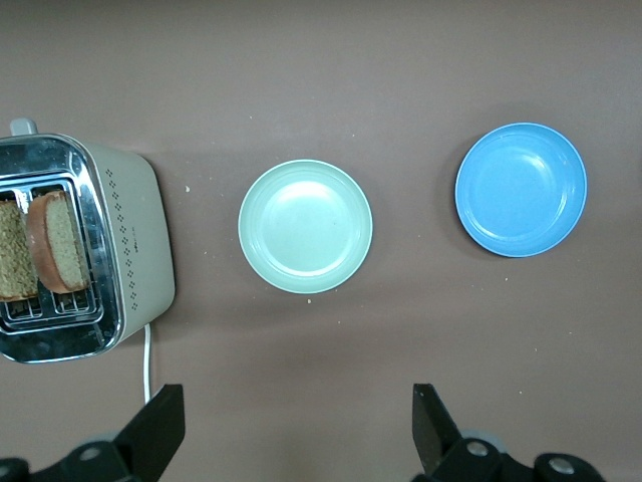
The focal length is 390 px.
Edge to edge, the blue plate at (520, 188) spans 19.6 centimetres.
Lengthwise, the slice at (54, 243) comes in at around 10.0 centimetres.
